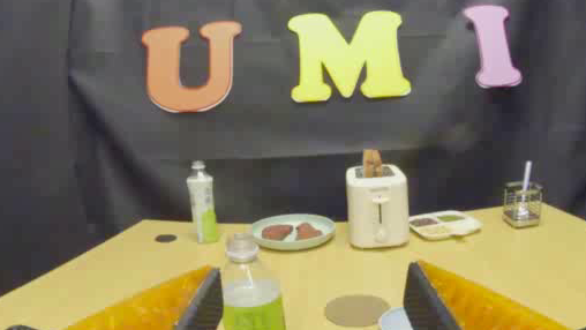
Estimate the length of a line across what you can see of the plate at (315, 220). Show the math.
True span ≈ 20.1 cm
Edge pixels: (249, 231), (333, 231)
Apparent span = 333 - 249 = 84 px
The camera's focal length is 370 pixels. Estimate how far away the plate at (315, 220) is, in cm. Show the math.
Depth = focal length × true span / apparent span = 370 × 20.1 / 84 = 88.5 cm
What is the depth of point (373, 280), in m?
0.560
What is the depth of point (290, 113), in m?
1.048
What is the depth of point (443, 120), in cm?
103.7
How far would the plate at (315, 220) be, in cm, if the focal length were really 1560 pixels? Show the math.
Depth = focal length × true span / apparent span = 1560 × 20.1 / 84 = 373.3 cm
